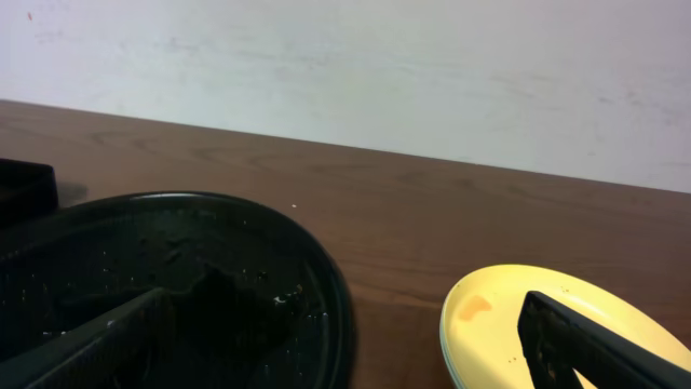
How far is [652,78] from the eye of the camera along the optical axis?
49.6cm

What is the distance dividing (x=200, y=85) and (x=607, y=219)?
666 mm

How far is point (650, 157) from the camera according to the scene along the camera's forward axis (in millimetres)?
545

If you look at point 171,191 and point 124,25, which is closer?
point 171,191

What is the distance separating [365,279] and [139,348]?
0.903ft

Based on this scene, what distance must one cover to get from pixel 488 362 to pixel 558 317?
21.4 centimetres

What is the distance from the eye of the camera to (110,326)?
7.5 cm

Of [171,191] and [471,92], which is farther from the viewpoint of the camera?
[471,92]

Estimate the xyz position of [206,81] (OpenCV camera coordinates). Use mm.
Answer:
(-236, -194, 608)

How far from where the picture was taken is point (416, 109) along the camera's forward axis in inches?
22.37

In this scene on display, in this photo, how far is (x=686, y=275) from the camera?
1.257 feet

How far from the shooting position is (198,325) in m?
0.280

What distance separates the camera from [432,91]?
0.550 meters

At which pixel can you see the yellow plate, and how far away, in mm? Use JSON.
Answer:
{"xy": [509, 323], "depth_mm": 294}

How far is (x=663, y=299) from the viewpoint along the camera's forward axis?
0.345 metres

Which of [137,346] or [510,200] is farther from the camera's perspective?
[510,200]

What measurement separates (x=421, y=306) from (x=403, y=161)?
30.8 cm

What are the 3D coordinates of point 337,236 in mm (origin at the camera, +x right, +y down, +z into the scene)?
(-6, 49, 398)
